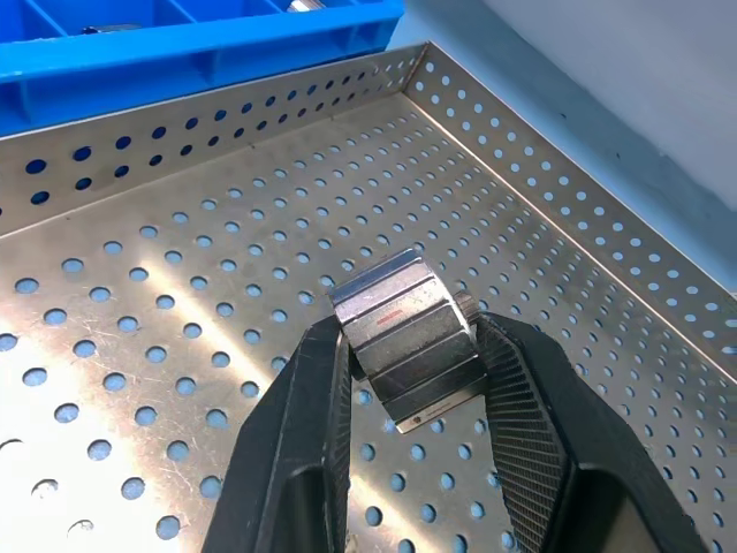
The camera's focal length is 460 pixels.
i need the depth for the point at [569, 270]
31.3 centimeters from the camera.
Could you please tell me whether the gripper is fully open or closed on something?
Closed on a metal part
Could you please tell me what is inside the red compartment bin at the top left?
The bin is blue, not red.
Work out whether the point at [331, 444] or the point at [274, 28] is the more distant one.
the point at [274, 28]
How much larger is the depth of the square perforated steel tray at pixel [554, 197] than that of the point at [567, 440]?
by 27.2 centimeters
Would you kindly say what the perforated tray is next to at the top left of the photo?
A plastic bin with compartments
